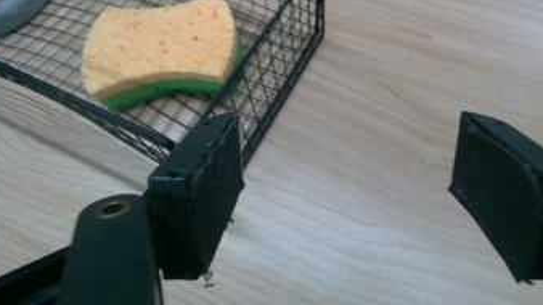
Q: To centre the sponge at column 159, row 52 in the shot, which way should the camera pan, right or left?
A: left
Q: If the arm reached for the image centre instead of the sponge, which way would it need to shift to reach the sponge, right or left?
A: left
